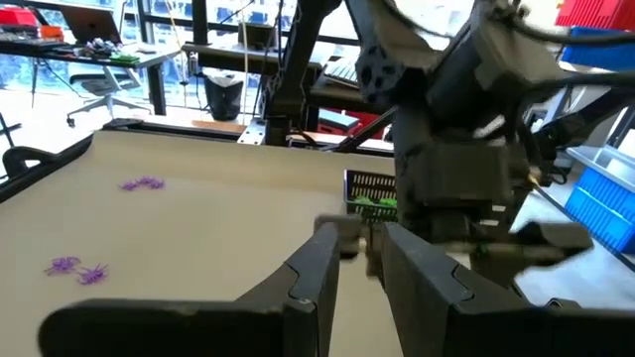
Please compute the straight-line distance between the surface at 167,293 and the surface at 518,239. approximately 35.3 cm
Between the surface at 134,158 and the surface at 317,74, which is further from where the shot was taken? the surface at 317,74
Range to the surface at 593,177? approximately 214.4 cm
Quick check: how far is the surface at 134,158 from the surface at 15,78? approximately 370.4 cm
Depth of the surface at 518,239 from the viewer? approximately 22.0 cm
